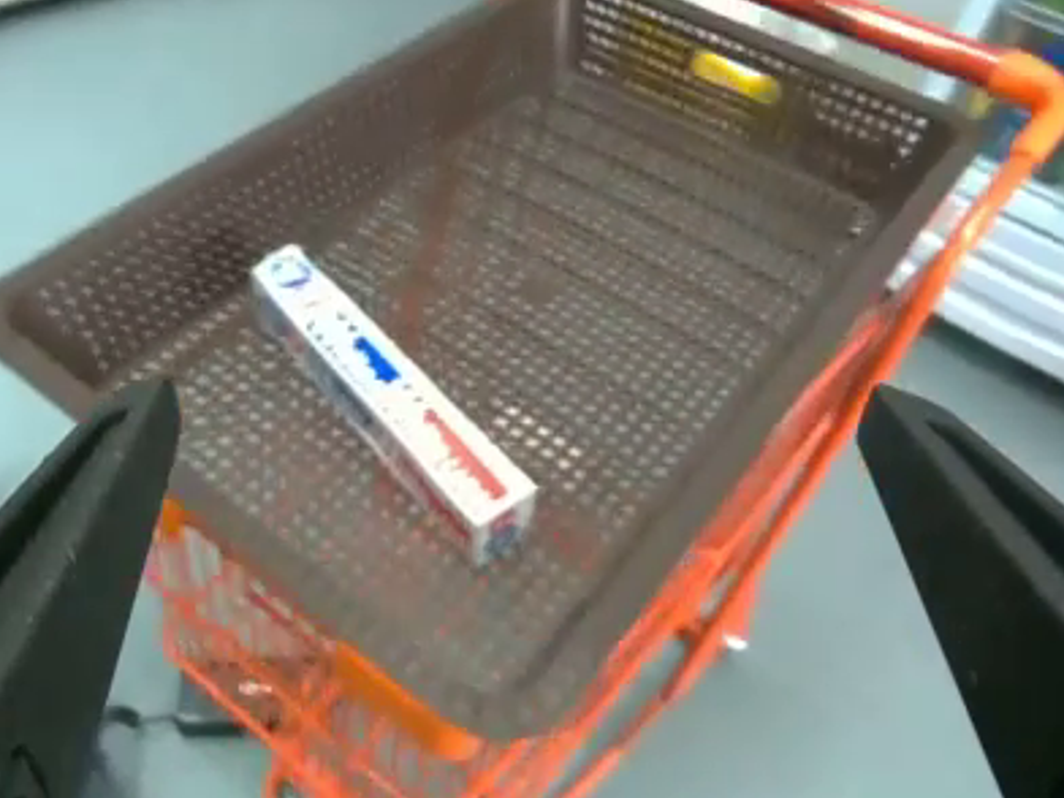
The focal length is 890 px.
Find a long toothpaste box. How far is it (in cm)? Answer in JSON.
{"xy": [441, 457], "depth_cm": 43.9}
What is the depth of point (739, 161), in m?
0.638
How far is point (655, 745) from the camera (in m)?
1.101
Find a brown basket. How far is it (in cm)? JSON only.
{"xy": [614, 232], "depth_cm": 59.4}
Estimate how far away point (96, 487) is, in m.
0.095
